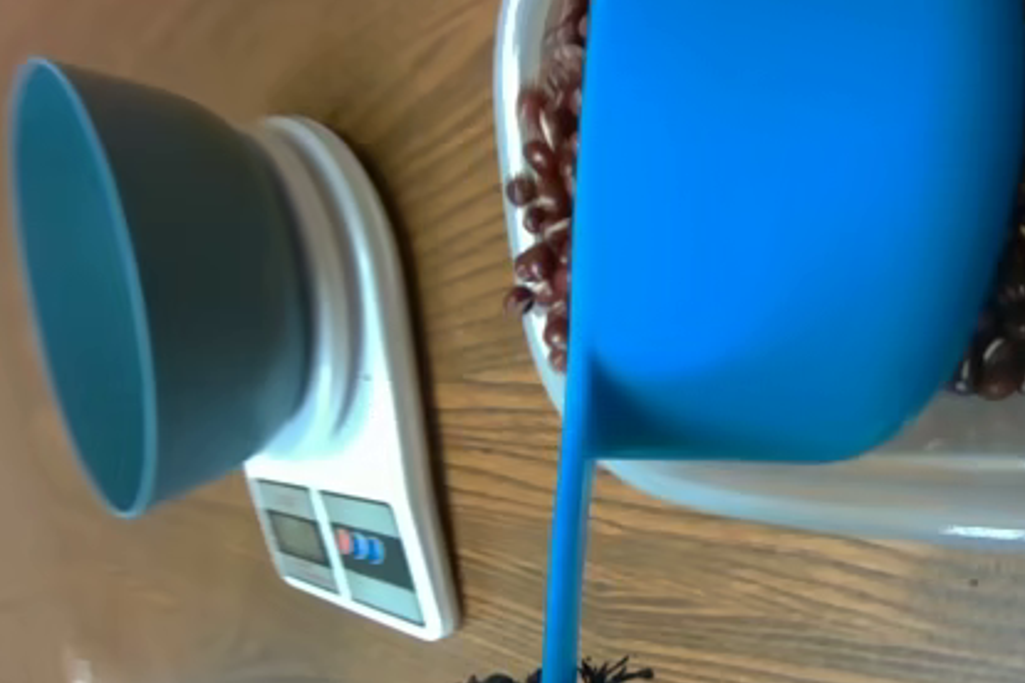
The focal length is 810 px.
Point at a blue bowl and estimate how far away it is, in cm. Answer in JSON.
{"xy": [162, 258], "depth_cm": 24.1}
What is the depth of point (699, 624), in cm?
24.1
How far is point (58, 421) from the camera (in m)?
0.857
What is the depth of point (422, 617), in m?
0.329
